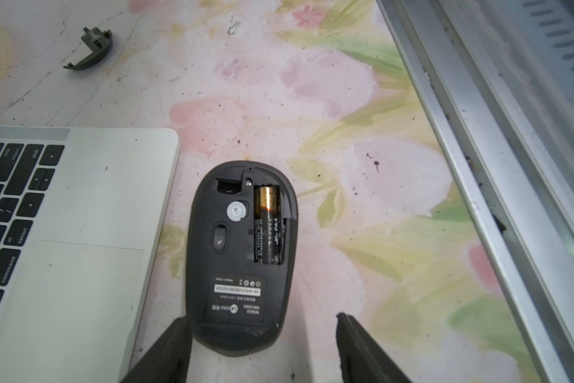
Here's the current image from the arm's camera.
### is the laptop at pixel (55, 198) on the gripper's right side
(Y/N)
N

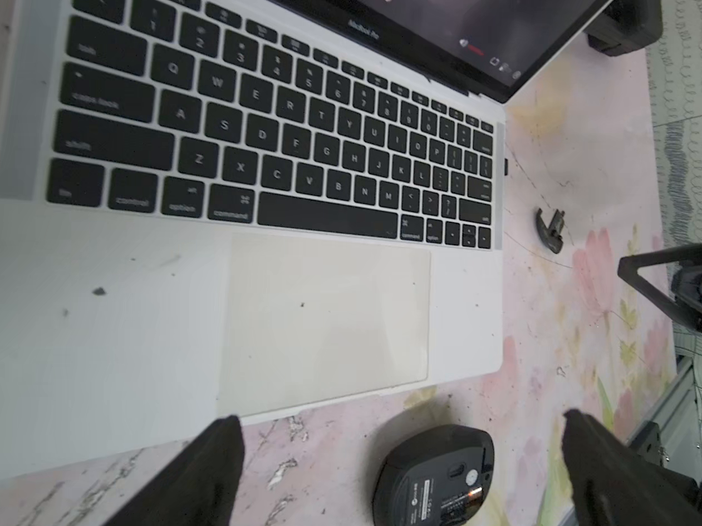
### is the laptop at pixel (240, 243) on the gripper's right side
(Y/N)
N

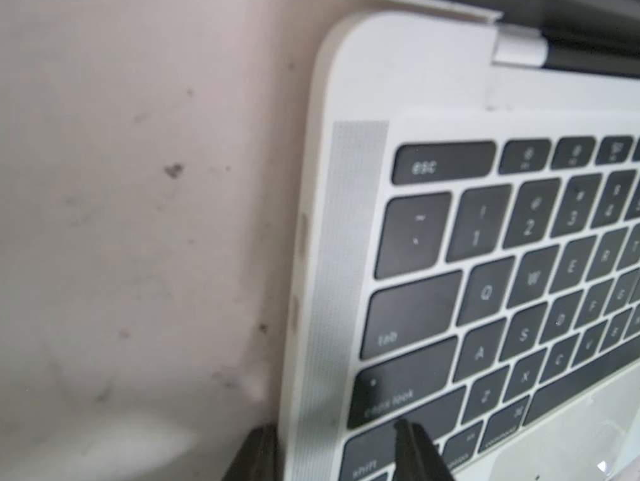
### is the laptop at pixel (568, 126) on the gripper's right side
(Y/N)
Y

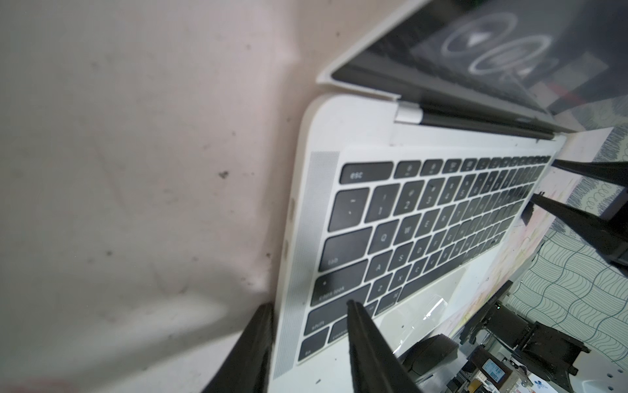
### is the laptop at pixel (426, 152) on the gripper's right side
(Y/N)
Y

